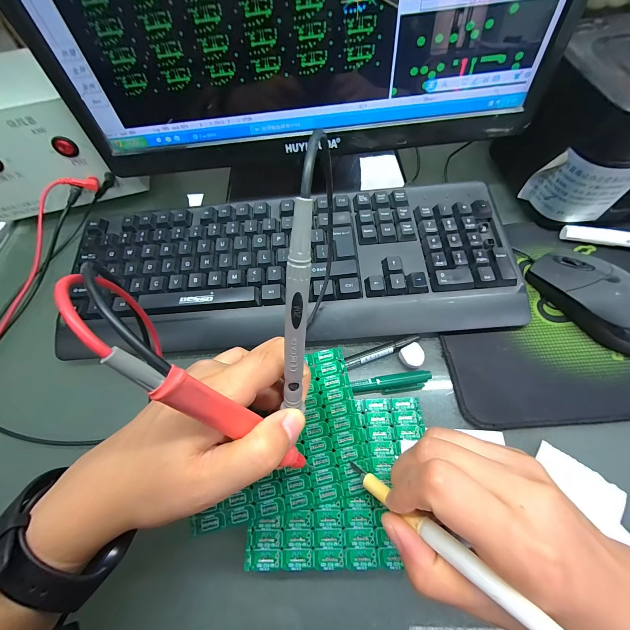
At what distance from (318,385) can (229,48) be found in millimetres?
284

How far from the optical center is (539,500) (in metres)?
0.121

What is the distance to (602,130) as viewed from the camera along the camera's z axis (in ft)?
0.752

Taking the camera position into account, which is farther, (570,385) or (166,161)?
(166,161)

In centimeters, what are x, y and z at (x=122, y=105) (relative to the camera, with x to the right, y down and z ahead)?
(-18.0, -19.6, 26.1)

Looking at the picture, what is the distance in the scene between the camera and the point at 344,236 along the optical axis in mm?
274

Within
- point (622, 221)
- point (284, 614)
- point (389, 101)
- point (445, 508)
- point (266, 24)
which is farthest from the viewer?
point (622, 221)

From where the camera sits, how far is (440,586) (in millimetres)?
131

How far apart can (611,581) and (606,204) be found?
1.028ft

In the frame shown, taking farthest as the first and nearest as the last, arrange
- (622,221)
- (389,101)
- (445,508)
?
(622,221) > (389,101) > (445,508)

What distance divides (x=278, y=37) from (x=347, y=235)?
16.7 cm

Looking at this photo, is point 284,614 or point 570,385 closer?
point 284,614

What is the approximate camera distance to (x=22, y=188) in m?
0.325

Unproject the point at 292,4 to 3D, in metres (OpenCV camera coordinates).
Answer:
(-0.017, -0.236, 0.212)

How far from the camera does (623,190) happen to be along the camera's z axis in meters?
0.258

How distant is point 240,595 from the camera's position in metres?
0.188

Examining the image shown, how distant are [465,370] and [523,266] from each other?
137 millimetres

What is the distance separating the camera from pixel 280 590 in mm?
187

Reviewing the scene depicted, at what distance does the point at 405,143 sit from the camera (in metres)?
0.288

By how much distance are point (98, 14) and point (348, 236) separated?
0.258 m

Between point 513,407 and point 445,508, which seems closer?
point 445,508

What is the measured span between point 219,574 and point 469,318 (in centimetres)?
27.6

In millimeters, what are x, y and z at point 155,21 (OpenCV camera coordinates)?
(-124, -229, 217)
